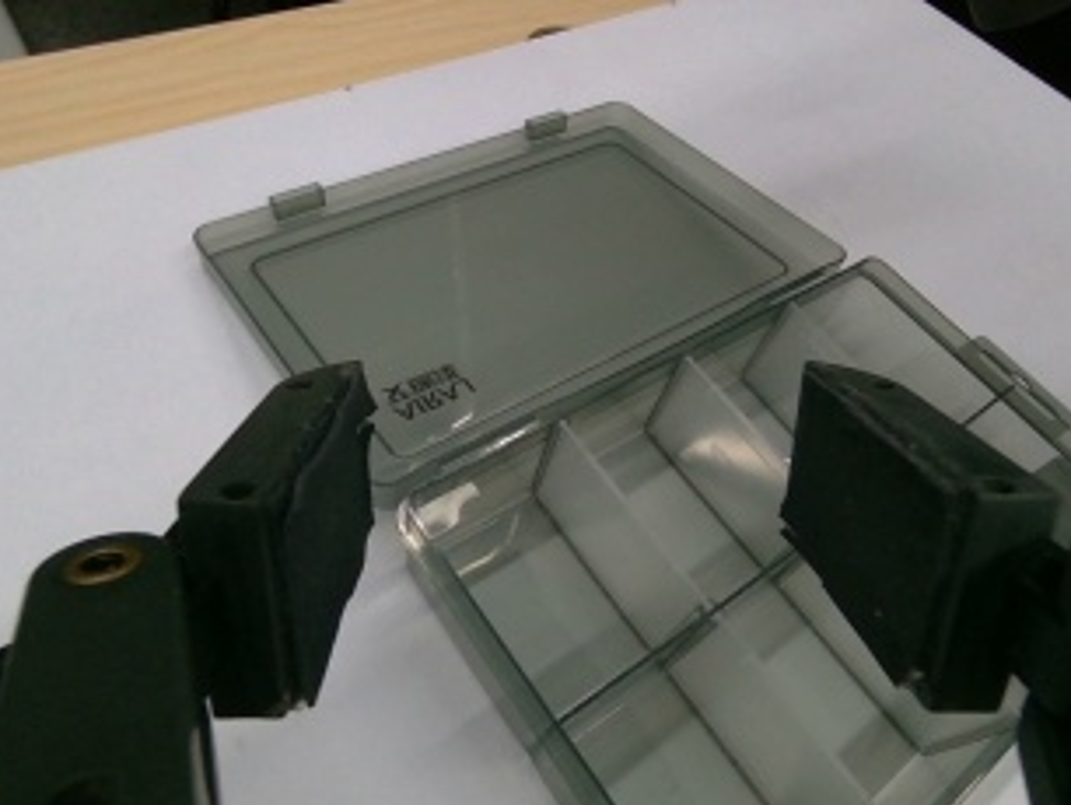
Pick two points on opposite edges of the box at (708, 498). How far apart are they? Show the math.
Physical size ≈ 27.1 cm
Opposite edges: (391, 171), (978, 777)
Size in the image = sqrt((978 - 391)^2 + (777 - 171)^2) = 844 px
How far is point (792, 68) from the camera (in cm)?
41.8
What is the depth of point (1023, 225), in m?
0.376
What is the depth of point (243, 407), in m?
0.239
